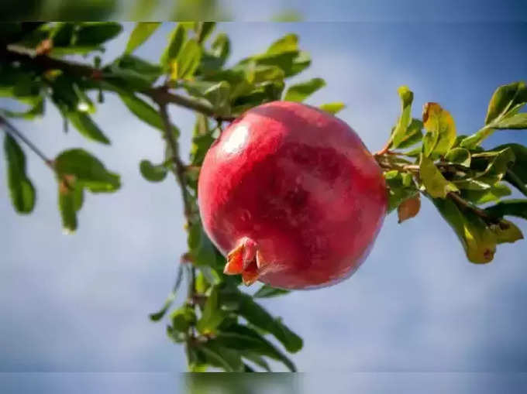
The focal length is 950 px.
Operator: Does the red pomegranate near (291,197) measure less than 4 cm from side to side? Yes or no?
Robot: No
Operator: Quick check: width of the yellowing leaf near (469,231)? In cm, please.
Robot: Roughly 1.2 cm
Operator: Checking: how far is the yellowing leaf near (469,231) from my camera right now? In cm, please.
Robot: Roughly 39.2 cm
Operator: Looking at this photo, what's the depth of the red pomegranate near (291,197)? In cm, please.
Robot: Roughly 34.8 cm
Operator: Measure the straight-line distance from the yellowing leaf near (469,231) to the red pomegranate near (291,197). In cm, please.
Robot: Roughly 8.7 cm
